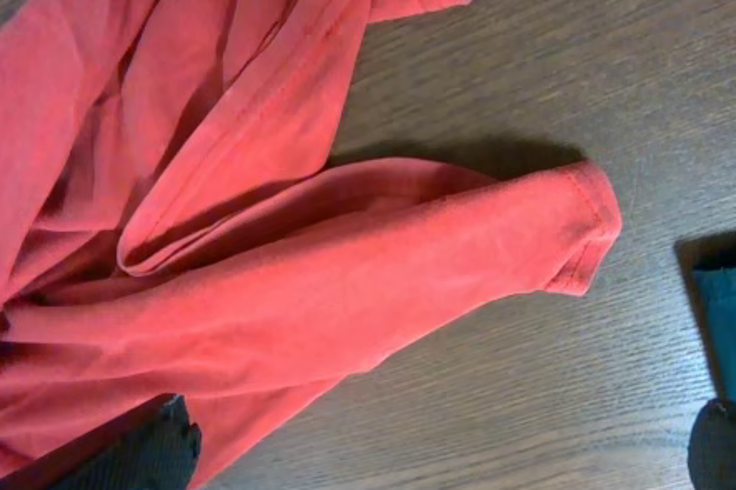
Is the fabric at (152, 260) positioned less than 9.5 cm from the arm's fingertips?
No
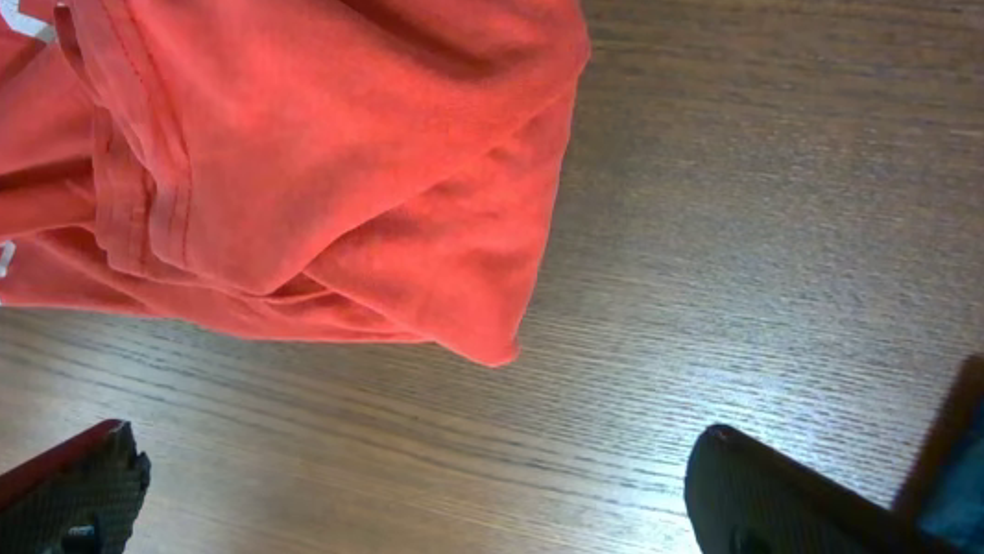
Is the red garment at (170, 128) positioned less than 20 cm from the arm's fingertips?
Yes
